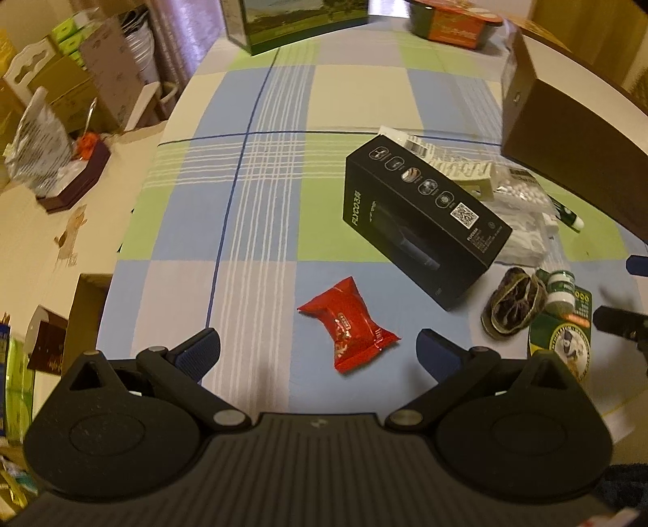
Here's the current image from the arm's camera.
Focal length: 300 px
Operator: Distance of point x=420, y=95 from the lens (millimeters)? No need to be exact.
Robot: 364 millimetres
Operator: Distance of point x=472, y=265 from the lens (millimeters)? No need to be exact.
Robot: 175 millimetres
Operator: Distance of point x=389, y=103 from the lens (millimeters)? No need to be exact.
Robot: 355 millimetres
